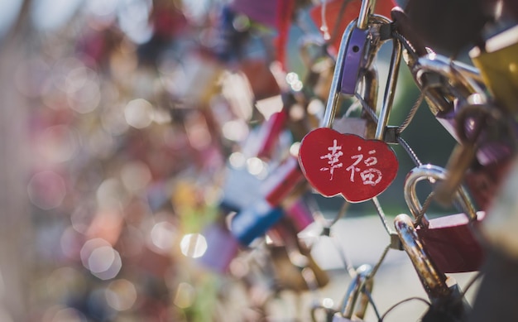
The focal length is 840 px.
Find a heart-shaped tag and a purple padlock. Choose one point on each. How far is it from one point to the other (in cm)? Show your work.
Heart-shaped tag: at (347, 165), depth ≈ 43.6 cm
Purple padlock: at (353, 60), depth ≈ 45.3 cm
Gap in the image plane ≈ 5.6 cm
Depth gap = 45.3 - 43.6 = 1.7 cm
Distance = √(gap in the image plane² + depth gap²) = √(5.6² + 1.7²) = 5.9 cm
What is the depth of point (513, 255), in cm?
32.2
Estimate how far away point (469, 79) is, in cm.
39.9
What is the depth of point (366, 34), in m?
0.454
